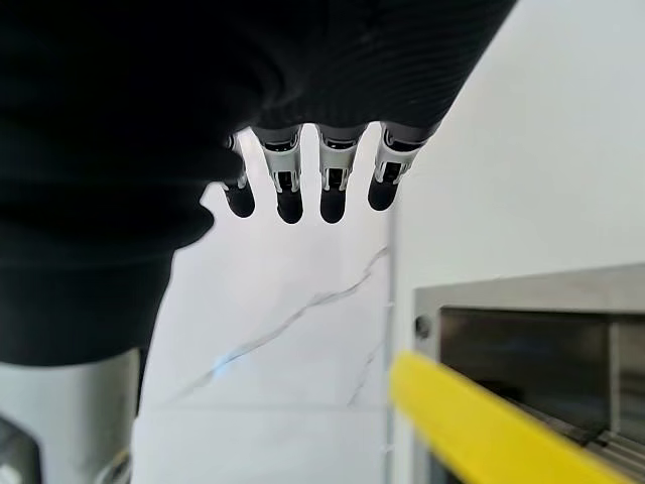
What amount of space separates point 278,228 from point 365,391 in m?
0.289

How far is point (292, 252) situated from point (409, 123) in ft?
1.398

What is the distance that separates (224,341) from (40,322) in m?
0.459

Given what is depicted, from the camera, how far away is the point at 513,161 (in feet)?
1.038

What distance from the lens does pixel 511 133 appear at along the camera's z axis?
326 millimetres

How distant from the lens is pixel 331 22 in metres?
0.060

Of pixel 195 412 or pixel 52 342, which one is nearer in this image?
pixel 52 342

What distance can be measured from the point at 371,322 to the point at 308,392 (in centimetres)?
14.4

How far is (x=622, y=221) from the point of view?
0.204 m

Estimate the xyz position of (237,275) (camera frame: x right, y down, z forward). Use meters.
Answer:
(-0.112, 0.029, 0.508)

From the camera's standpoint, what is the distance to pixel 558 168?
0.862 ft

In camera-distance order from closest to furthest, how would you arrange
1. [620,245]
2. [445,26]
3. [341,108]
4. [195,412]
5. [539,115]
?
[445,26], [341,108], [620,245], [539,115], [195,412]

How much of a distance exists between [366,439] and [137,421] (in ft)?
1.118

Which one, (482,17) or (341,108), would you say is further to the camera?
(341,108)

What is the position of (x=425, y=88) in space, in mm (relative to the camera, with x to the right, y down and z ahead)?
(30, -42, 79)

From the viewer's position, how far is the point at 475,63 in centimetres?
7.5

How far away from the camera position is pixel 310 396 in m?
0.484

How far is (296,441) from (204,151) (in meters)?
0.506

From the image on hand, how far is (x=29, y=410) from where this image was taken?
0.066m

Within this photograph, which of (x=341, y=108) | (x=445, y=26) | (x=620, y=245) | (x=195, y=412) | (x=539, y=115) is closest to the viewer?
(x=445, y=26)

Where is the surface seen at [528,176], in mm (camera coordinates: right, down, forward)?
(205, -75, 295)

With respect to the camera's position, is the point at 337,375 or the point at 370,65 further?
the point at 337,375

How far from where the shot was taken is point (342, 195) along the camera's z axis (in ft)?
0.545
